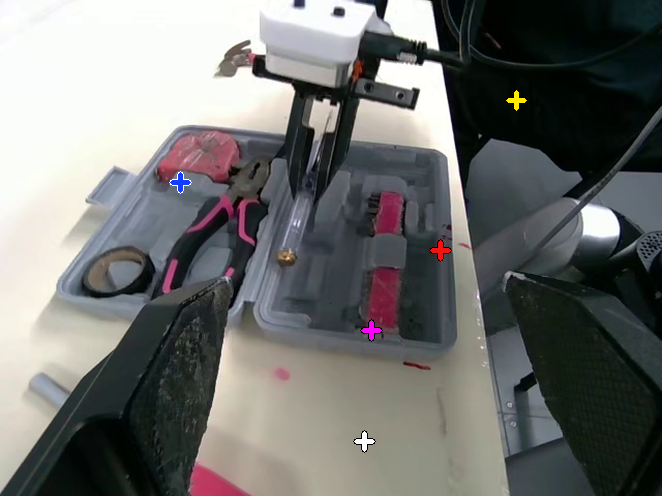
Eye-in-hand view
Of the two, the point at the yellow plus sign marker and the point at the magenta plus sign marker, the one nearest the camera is the point at the magenta plus sign marker.
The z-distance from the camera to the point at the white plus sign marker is 201 mm.
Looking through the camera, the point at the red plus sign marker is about 268 mm away.
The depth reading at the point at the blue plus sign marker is 310 mm.
